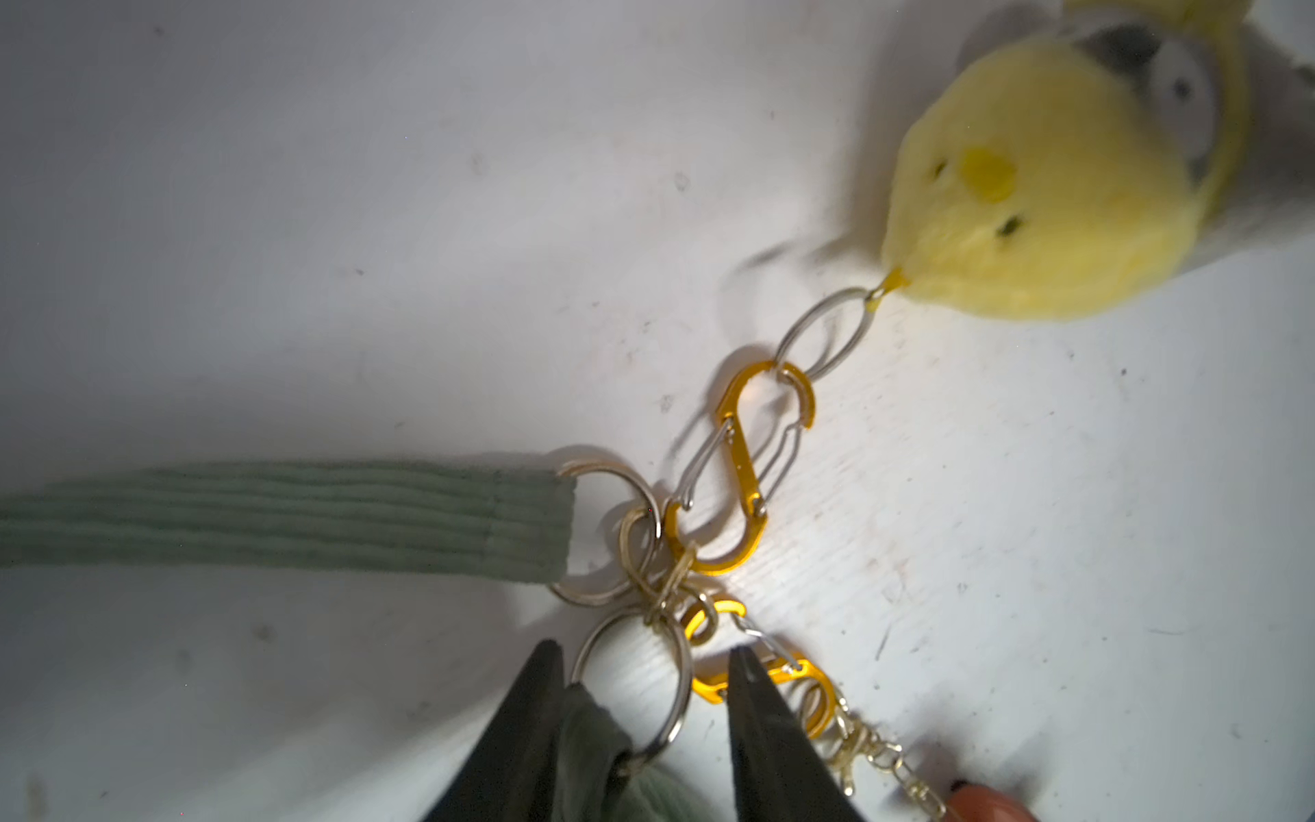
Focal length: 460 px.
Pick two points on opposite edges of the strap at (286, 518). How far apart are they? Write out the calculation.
Actual size ≈ 1.9 cm
Edges: (285, 567), (288, 463)
Size in pixels = √((288 − 285)² + (567 − 463)²) = 104 px
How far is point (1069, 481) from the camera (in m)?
0.154
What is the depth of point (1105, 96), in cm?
8.3
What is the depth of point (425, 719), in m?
0.101
